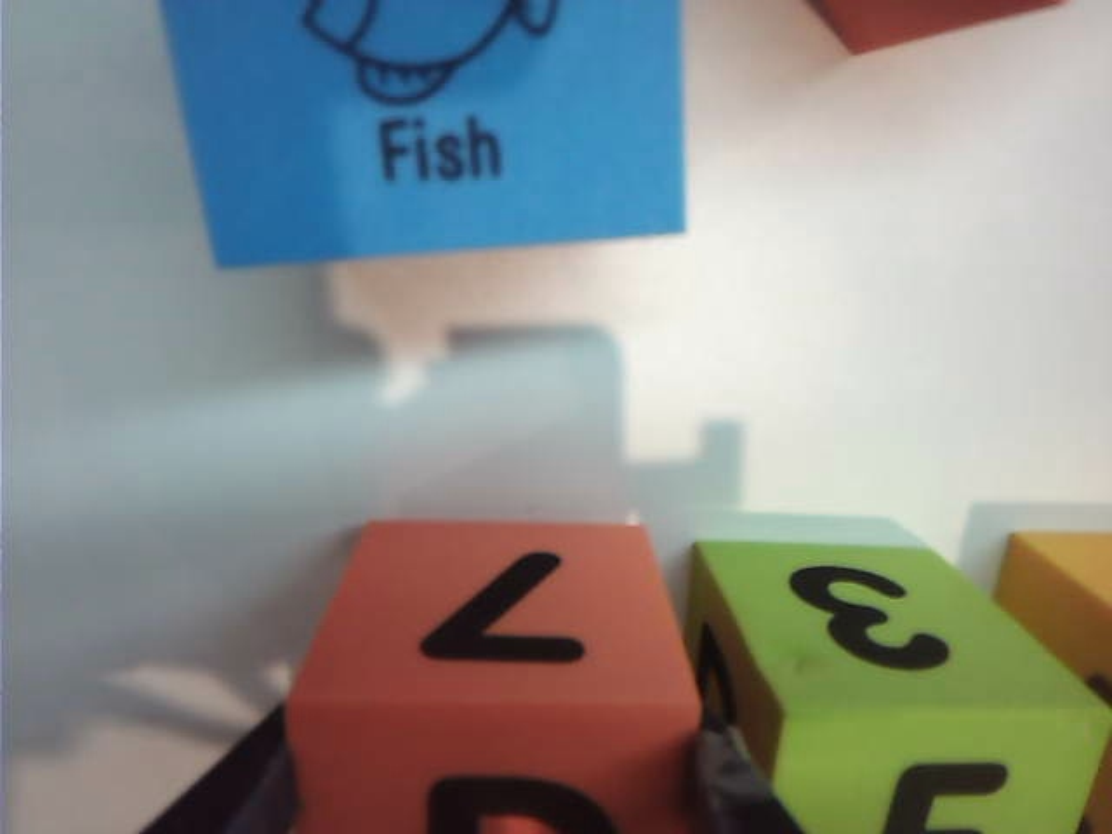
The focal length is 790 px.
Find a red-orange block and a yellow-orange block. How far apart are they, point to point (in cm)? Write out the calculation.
Red-orange block: pixel (496, 681), depth ≈ 9.2 cm
Yellow-orange block: pixel (1055, 577), depth ≈ 14.7 cm
Offset in the image plane ≈ 9.9 cm
Depth offset = 14.7 − 9.2 = 5.5 cm
Total distance = √(offset in the image plane² + depth offset²) = √(9.9² + 5.5²) = 11.3 cm
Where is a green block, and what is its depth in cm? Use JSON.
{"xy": [897, 708], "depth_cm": 11.0}
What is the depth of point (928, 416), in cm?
15.1
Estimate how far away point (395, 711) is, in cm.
8.8
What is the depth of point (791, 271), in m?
0.139
